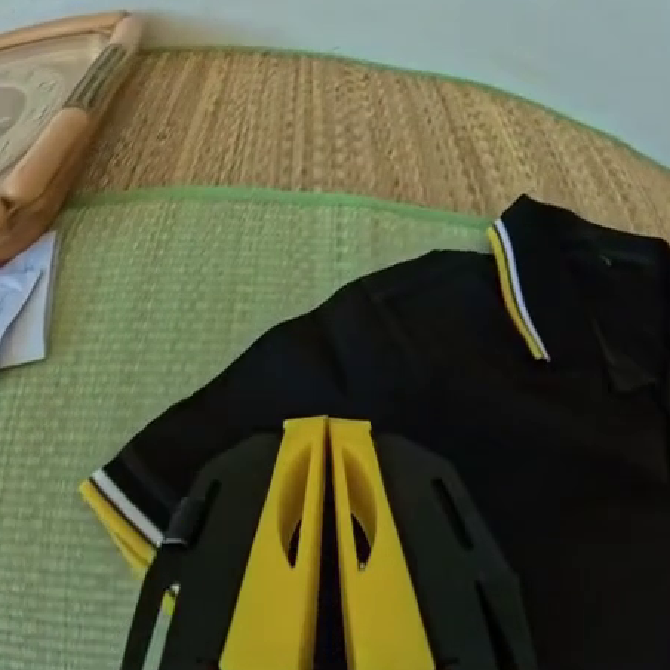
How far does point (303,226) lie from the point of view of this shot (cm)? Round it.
Approximately 28 cm

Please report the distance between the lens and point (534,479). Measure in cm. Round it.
Approximately 21 cm

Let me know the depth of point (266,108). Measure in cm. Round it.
Approximately 34 cm

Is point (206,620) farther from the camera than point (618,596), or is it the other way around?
Point (618,596)

